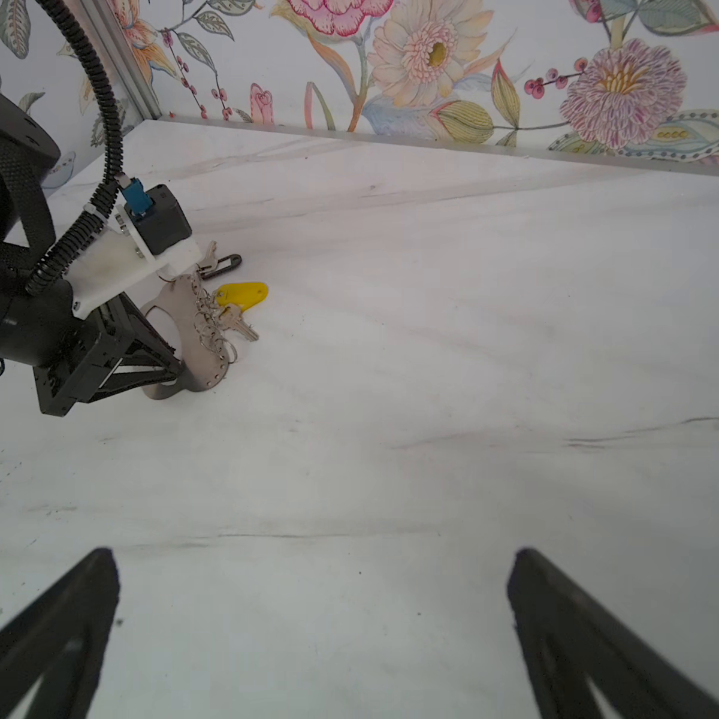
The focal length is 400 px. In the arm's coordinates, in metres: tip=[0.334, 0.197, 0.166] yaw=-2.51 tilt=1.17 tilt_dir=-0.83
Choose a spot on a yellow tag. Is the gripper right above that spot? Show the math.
Yellow tag: pixel (238, 293)
Spot straight below the gripper: (377, 637)
Offset right in the image ≈ -0.103 m
Offset up in the image ≈ 0.260 m
Image right, in the arm's axes = (cos(yaw), sin(yaw)) = (cos(-2.51), sin(-2.51)) = (-0.807, -0.590)
Image up, in the arm's axes = (-sin(yaw), cos(yaw)) = (0.590, -0.807)
Move = offset right × image right + offset up × image up = -0.103 × (-0.807, -0.590) + 0.260 × (0.590, -0.807) = (0.237, -0.149) m
Goal = tip + move = (0.334, 0.197) + (0.237, -0.149) = (0.571, 0.048) m
Length of the move = √(0.237² + (-0.149)²) = 0.280 m
Lined up (within 0.02 m)? 0.280 ≥ 0.02, so no
